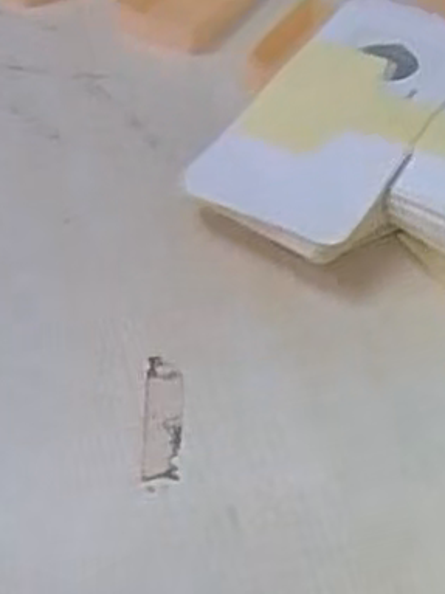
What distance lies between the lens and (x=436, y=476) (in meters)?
0.451

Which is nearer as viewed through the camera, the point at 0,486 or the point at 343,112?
the point at 0,486

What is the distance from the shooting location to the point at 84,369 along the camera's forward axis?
493mm

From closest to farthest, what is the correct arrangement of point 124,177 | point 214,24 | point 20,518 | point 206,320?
point 20,518 → point 206,320 → point 124,177 → point 214,24

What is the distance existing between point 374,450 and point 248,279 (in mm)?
114

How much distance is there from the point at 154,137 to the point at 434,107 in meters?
0.167

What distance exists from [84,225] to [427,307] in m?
0.184

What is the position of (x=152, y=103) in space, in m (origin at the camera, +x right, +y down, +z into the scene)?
(-0.042, -0.117, 0.644)

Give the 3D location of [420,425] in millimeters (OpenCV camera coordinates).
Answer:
(88, 57, 469)

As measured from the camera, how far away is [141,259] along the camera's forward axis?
0.547m

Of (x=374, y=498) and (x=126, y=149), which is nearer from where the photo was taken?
(x=374, y=498)

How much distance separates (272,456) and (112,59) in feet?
1.053

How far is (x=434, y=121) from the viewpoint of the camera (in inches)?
20.87

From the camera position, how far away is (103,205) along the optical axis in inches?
22.63

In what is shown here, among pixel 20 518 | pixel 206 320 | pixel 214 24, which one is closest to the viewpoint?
pixel 20 518

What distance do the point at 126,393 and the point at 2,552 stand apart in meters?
0.090

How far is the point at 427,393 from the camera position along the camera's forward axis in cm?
48.0

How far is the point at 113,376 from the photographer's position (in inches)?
19.27

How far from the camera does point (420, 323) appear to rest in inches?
20.09

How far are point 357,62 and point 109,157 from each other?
148 mm

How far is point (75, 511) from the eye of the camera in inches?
17.55

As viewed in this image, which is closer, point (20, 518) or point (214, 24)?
point (20, 518)

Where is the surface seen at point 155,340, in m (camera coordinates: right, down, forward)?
(-0.031, 0.020, 0.506)
